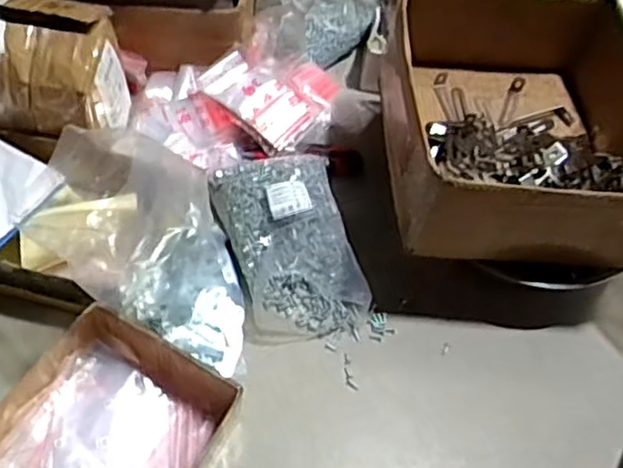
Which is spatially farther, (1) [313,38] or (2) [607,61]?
(1) [313,38]

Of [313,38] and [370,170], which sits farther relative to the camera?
[313,38]

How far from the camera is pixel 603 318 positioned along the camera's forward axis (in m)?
0.793

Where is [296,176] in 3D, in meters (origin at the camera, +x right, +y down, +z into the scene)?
(-0.018, -0.066, 0.766)

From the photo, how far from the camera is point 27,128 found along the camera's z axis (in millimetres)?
742

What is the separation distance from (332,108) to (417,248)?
0.281 metres

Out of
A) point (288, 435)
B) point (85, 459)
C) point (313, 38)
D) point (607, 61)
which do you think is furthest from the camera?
point (313, 38)

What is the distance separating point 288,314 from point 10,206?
1.049 ft

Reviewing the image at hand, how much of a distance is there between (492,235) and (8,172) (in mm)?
508

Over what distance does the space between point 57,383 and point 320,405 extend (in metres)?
0.260

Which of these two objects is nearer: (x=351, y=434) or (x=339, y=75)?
(x=351, y=434)

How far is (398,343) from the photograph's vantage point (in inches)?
28.78

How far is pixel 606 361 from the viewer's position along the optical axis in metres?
0.754

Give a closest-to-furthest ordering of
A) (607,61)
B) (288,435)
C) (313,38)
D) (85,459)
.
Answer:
(85,459) → (288,435) → (607,61) → (313,38)

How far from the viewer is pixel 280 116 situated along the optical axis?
85.9 cm

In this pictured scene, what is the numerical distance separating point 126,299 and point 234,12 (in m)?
0.410

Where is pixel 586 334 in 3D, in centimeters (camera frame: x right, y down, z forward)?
(29.0, 10.8, 76.8)

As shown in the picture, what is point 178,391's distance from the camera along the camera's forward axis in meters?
0.654

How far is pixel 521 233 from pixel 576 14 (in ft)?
0.979

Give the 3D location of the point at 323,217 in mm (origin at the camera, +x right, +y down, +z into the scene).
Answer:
(11, -19, 753)

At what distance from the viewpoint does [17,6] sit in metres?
0.740

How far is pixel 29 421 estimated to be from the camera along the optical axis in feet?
1.983

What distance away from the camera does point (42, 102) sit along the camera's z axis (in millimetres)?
722
